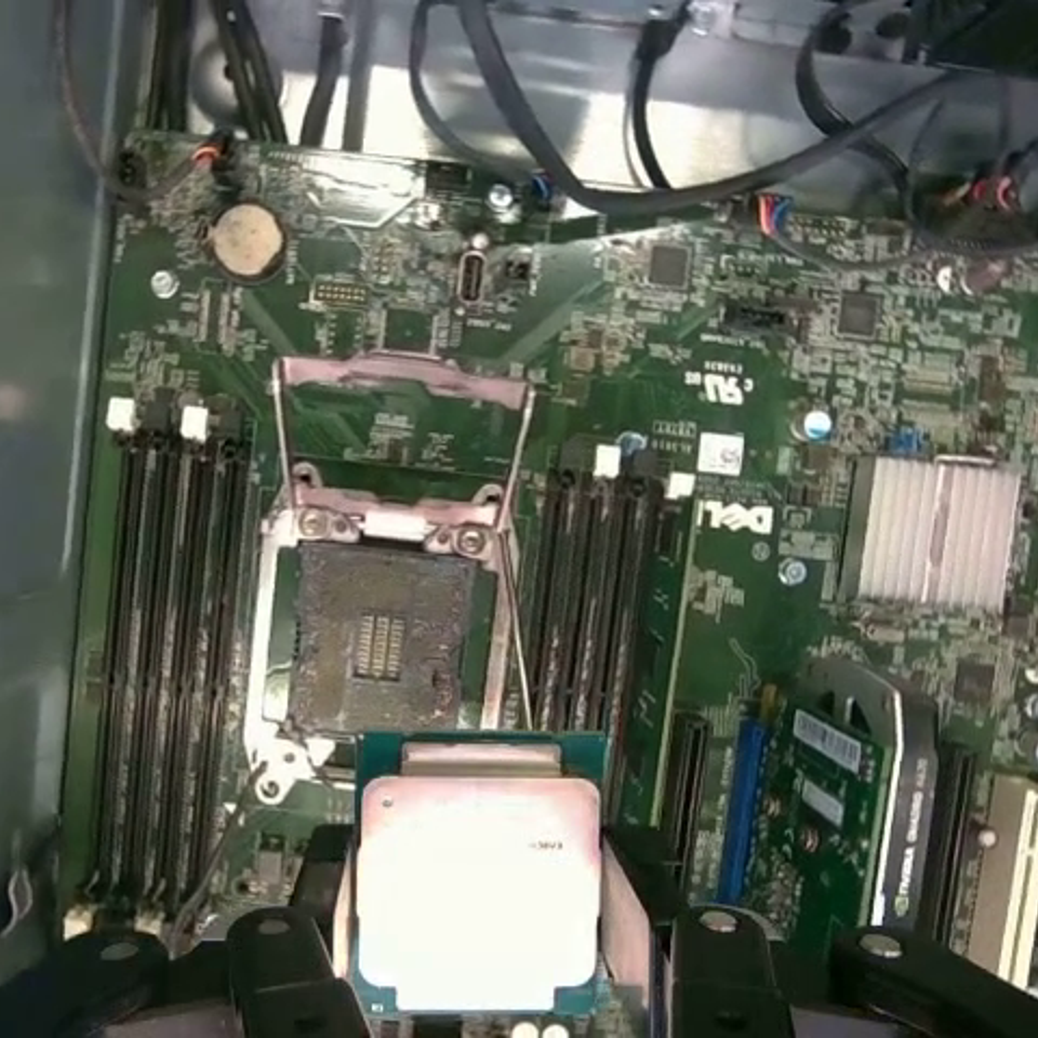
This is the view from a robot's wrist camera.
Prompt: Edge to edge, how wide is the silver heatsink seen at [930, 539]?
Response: 46 mm.

